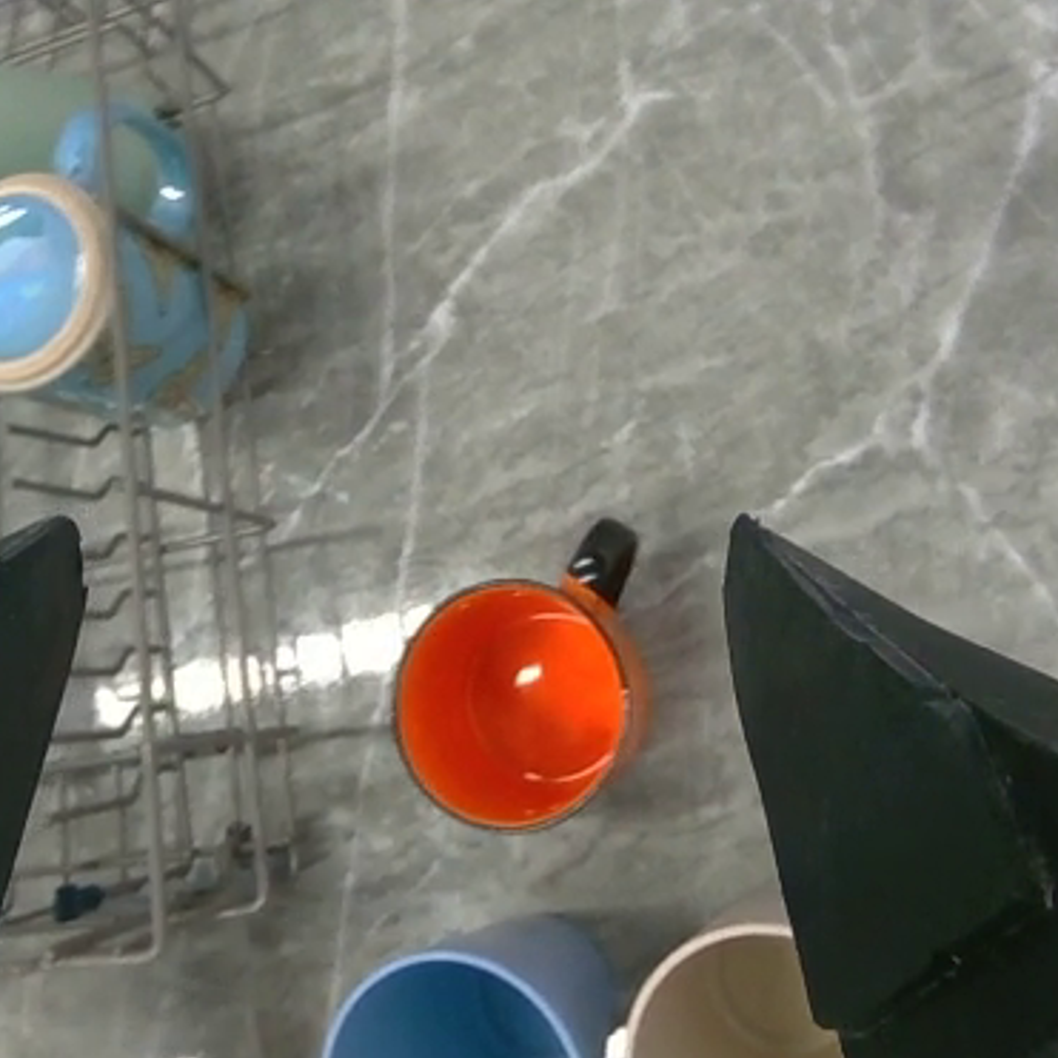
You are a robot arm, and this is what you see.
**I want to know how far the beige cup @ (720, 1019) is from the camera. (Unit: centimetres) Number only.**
42.5

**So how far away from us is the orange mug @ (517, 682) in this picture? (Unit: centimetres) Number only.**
47.8

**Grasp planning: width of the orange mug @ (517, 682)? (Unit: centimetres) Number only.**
9.3

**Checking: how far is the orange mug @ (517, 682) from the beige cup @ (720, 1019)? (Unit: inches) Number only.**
5.8

